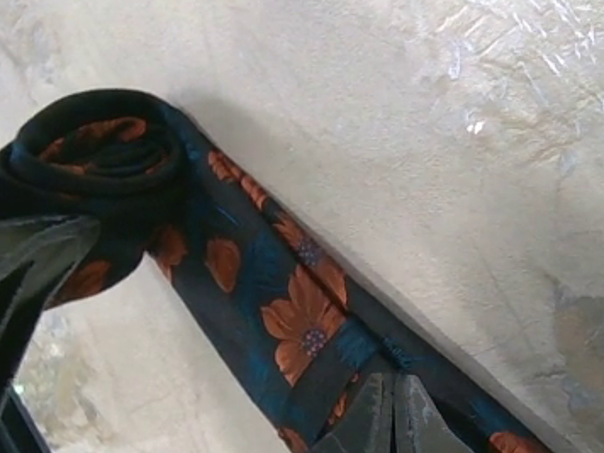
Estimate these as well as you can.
Query: Estimate the camera's range to point x=129, y=38. (in mm) Roughly is fine. Leave out the unit.
Result: 277
Query: What distance separates point x=167, y=4 from the camera, in mm? Roughly is fine. Leave out the unit.
Result: 258
Query: Which is closer: point x=301, y=197, point x=450, y=307?
Result: point x=450, y=307
Query: Out of point x=482, y=333 and point x=236, y=274, which is closer in?
Result: point x=482, y=333
Query: At what distance from the camera does point x=440, y=80 appear, in mm? Roughly is fine. Leave out the unit.
Result: 177
Query: how far point x=482, y=333 from point x=129, y=38
(in mm) Roughly is fine. Leave out the unit.
Result: 183
Query: Length of the straight line joining point x=450, y=307 and point x=440, y=80, in mm? Roughly is fine. Leave out the unit.
Result: 60
